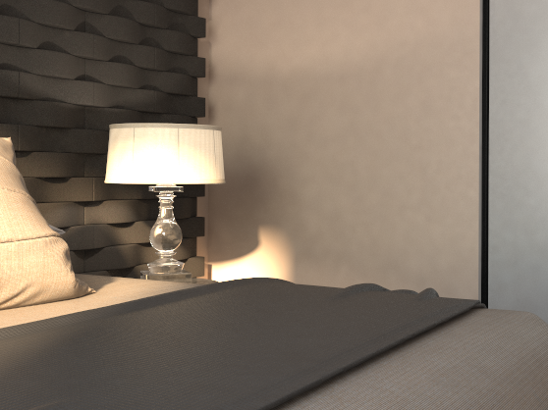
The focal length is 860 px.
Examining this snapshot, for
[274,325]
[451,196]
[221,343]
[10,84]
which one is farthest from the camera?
[451,196]

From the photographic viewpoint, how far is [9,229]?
6.45 feet

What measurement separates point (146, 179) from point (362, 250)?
4.17ft

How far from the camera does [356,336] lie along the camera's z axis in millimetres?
1589

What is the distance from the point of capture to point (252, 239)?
14.7ft

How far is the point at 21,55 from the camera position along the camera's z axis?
3.42m

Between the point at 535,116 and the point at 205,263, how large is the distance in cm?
188

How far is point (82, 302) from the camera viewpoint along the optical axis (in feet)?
6.83

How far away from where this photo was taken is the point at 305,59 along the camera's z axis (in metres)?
4.28

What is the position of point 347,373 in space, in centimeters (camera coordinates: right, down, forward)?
(12, 28, 143)

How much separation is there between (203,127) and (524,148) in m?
1.45

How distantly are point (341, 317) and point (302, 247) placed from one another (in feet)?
8.39

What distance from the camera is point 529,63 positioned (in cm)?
375

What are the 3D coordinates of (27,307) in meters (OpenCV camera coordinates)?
(-0.54, 0.23, 2.02)

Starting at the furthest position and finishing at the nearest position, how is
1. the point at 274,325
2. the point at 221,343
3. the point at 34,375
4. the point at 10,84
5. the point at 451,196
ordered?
the point at 451,196
the point at 10,84
the point at 274,325
the point at 221,343
the point at 34,375

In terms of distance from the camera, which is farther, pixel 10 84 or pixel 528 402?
pixel 10 84

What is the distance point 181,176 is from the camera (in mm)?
3319

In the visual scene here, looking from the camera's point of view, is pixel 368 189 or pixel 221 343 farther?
pixel 368 189

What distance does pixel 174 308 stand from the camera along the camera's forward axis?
186 cm

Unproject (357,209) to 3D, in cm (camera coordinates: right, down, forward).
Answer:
(41, 2, 416)

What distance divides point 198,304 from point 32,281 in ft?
1.25

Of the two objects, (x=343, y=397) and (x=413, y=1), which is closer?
(x=343, y=397)

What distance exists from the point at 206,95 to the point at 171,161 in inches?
52.2
